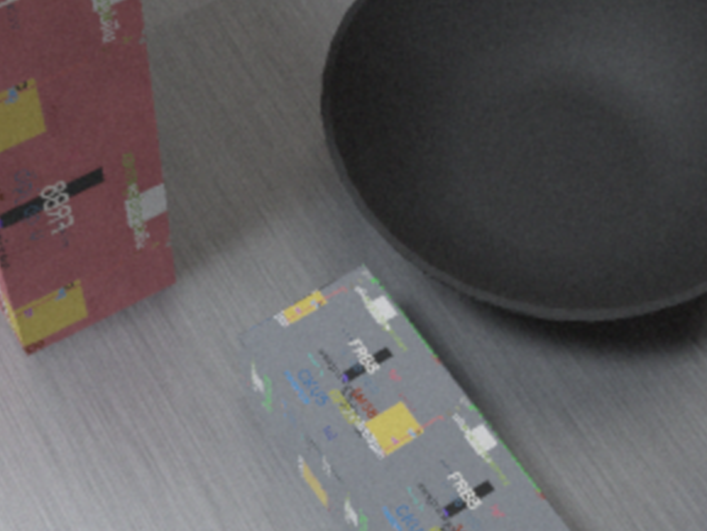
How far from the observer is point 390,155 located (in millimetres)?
570

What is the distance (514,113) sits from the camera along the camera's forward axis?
0.59 meters

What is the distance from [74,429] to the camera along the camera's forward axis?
1.745 ft

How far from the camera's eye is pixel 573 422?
21.19 inches

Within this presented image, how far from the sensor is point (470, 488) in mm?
486

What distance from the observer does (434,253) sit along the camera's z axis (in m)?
0.55
